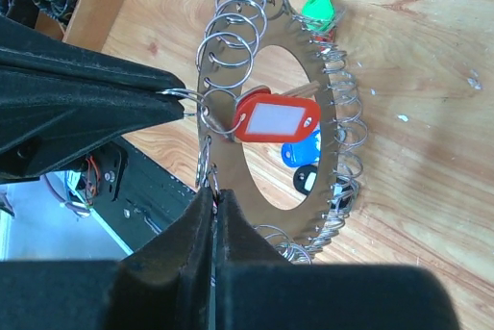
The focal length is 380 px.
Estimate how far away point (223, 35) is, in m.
0.167
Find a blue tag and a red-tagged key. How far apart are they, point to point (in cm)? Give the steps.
Blue tag: pixel (304, 152), depth: about 26.6 cm
Red-tagged key: pixel (269, 117), depth: about 18.2 cm
Offset in the image plane: about 3.7 cm
Depth offset = 26.6 - 18.2 = 8.4 cm
Straight-line distance = sqrt(offset in the image plane^2 + depth offset^2) = sqrt(3.7^2 + 8.4^2) = 9.2 cm
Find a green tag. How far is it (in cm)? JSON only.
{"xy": [318, 8], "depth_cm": 26.0}
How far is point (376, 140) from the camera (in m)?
0.247
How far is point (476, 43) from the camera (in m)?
0.206
